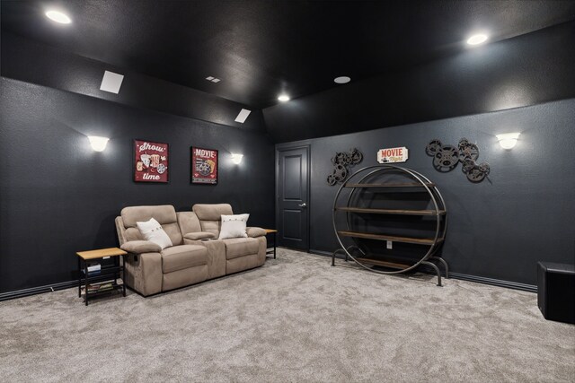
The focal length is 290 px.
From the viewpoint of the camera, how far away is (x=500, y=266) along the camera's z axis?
11.7ft

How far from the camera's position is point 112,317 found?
2.63m

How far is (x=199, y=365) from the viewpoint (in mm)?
1899

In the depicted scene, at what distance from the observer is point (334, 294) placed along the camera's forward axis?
10.6 ft

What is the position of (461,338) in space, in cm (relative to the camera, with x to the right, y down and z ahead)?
(137, 116, 225)

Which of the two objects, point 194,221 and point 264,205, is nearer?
point 194,221

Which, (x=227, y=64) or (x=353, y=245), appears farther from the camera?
(x=353, y=245)

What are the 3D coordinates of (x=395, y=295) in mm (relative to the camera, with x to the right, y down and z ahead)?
(1221, 1176, 3227)

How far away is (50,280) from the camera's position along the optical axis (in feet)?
10.9

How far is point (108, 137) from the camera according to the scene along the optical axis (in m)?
3.79

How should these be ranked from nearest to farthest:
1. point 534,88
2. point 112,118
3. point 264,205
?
point 534,88 → point 112,118 → point 264,205

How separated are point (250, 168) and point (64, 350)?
403cm

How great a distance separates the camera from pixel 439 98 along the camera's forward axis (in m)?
3.80

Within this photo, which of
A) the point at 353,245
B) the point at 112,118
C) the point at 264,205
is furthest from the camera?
the point at 264,205

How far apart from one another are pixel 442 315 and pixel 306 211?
3154mm

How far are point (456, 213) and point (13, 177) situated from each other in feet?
17.6

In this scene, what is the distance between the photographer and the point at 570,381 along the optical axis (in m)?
1.74

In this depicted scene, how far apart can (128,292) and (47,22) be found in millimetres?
2831

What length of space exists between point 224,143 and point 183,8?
9.53 ft

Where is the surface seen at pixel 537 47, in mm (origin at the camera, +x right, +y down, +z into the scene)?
(2498, -1435, 2855)

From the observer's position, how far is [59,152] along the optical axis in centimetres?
340

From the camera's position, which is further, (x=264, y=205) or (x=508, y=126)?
(x=264, y=205)

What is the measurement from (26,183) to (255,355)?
3166 millimetres
